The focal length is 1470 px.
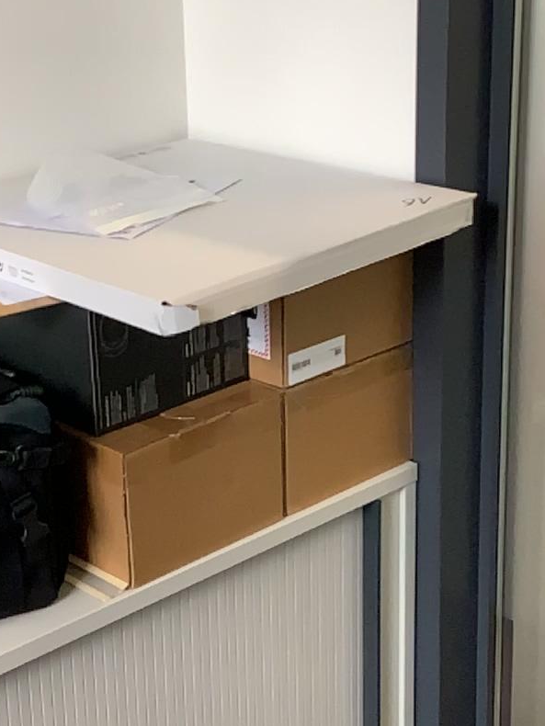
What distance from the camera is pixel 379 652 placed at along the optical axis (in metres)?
2.04

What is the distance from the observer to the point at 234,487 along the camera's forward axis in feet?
5.82

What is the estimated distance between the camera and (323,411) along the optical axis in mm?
1845

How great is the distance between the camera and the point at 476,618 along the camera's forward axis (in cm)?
209

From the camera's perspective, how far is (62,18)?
77.4 inches

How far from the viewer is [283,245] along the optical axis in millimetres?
1638

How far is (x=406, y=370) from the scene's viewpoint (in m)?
1.93

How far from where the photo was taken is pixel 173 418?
5.50ft
